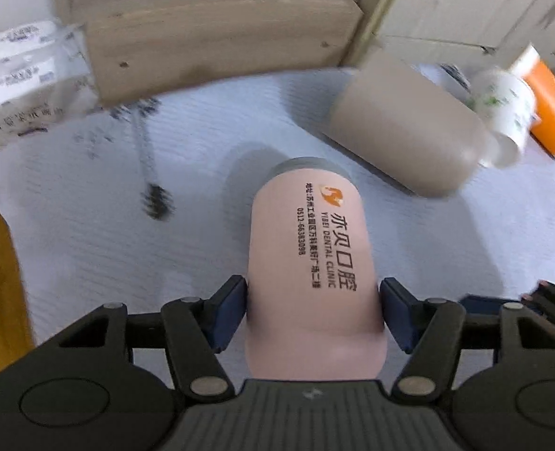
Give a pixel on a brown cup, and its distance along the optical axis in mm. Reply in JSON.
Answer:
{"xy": [406, 132], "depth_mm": 208}

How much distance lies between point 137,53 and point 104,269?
0.414 meters

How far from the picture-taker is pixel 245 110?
0.257 metres

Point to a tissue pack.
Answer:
[8, 84]

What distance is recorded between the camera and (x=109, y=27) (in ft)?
1.335

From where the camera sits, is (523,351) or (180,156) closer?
(523,351)

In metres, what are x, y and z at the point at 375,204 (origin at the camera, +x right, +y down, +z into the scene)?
(0.071, -0.015, 0.250)

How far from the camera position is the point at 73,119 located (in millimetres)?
224

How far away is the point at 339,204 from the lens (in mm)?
156

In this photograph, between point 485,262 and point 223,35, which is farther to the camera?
point 223,35

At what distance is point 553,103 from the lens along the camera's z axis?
11.27 inches

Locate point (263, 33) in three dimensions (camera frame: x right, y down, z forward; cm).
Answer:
(-2.9, -30.9, 51.5)

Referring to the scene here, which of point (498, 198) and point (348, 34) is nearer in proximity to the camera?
point (498, 198)

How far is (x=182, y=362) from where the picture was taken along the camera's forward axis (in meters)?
0.071

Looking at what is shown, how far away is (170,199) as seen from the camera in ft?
0.720

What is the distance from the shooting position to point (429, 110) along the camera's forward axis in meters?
0.203

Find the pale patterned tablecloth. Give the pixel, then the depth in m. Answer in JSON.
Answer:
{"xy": [117, 241], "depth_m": 0.202}

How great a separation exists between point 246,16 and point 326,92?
295mm

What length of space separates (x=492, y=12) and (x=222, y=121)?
660 millimetres

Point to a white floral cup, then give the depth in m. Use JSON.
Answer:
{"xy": [503, 113], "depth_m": 0.254}

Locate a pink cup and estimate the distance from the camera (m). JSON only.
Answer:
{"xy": [311, 250], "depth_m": 0.136}

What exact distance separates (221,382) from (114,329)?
36 millimetres
